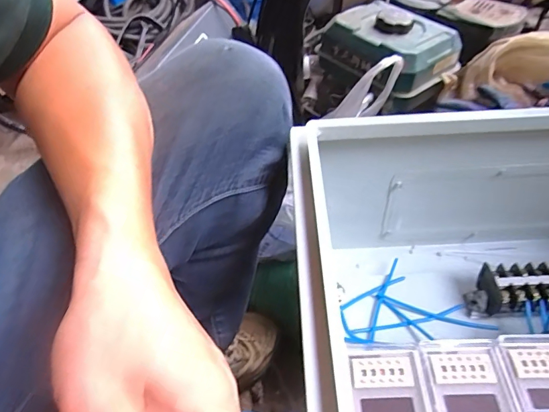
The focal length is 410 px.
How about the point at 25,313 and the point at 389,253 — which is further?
the point at 389,253

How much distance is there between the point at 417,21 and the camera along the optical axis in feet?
2.630

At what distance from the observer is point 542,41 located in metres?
0.765

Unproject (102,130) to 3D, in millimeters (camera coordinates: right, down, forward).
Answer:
(-105, -46, 255)

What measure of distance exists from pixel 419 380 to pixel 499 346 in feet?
0.197

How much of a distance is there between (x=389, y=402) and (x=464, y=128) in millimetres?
218

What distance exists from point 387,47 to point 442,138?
1.452 ft

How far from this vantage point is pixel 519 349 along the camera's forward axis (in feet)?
0.876

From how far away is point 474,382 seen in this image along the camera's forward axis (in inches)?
10.21

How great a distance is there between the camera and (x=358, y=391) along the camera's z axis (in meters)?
0.261

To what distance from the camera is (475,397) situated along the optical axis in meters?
0.254

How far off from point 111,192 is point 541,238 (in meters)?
0.471

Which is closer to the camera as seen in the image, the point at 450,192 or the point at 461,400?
the point at 461,400

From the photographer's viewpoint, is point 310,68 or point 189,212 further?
point 310,68

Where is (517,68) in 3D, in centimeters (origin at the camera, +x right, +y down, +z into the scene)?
(48.3, -27.4, 80.2)

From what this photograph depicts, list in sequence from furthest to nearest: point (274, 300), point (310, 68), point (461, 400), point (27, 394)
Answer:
point (310, 68) > point (274, 300) > point (27, 394) > point (461, 400)

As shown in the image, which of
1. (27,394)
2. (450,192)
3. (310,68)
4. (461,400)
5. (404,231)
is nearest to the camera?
(461,400)

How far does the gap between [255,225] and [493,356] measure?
211 mm

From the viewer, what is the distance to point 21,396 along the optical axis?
11.85 inches

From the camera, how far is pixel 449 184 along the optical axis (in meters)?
0.408

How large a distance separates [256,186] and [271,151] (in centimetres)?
3.1

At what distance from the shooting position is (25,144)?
1.039 meters

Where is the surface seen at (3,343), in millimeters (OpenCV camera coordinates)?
(-193, 98, 304)
